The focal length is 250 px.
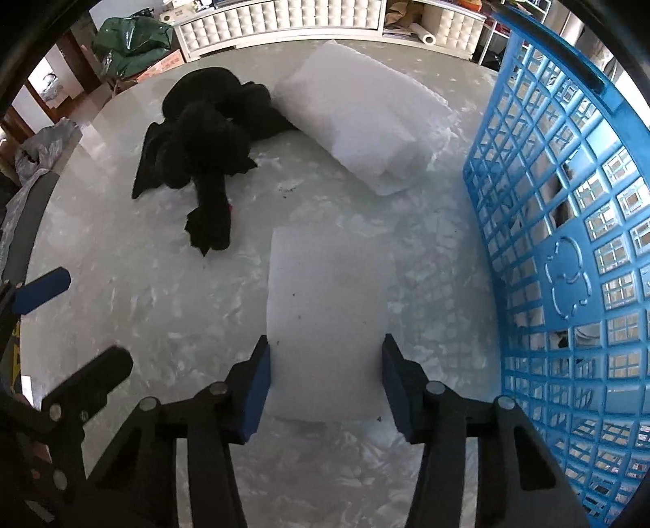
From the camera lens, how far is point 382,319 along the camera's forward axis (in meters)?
0.111

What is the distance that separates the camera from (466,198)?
135mm

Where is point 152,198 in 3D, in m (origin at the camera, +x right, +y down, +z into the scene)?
(-0.126, -0.056, 0.139)

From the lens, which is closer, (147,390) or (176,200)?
(147,390)

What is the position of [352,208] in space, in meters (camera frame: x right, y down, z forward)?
(0.014, -0.037, 0.131)

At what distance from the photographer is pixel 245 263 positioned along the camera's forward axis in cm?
12.3

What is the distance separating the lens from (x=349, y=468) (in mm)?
94

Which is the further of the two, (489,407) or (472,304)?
(472,304)

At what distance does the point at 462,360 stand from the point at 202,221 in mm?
159

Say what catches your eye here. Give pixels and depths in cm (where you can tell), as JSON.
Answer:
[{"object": "blue basket", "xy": [569, 244]}, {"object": "flat white foam slab", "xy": [329, 284], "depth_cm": 11.4}]

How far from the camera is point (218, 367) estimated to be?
10.8cm

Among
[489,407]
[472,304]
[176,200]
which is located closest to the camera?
[489,407]

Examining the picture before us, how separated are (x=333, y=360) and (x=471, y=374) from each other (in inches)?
2.88

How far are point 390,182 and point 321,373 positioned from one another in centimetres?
10.8

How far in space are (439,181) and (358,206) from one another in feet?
0.190

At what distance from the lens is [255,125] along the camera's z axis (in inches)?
5.66

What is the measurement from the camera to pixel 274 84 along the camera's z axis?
6.79 inches

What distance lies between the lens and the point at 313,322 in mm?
110
